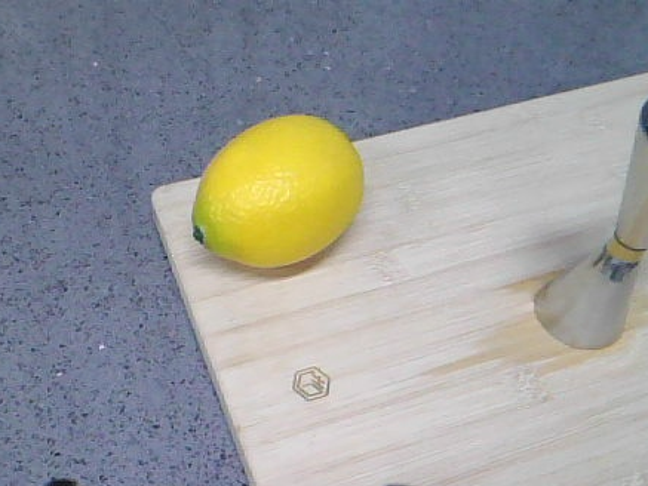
Prompt: A graduated filter darkens the photo progressively toward its top edge. Which of the lemon or the jigger gets darkened more? Answer in JSON.
Response: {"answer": "the lemon"}

Prompt: After a quarter turn counterclockwise, is the jigger below or above the lemon? Answer in JSON.
Response: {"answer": "above"}

Prompt: Which way would a fan aimed from the lemon at the jigger push the air, left or right as seen by the camera? Answer in JSON.
Response: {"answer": "right"}

Prompt: Viewed upside down, would the lemon look lower in the photo than the jigger? Answer in JSON.
Response: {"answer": "yes"}

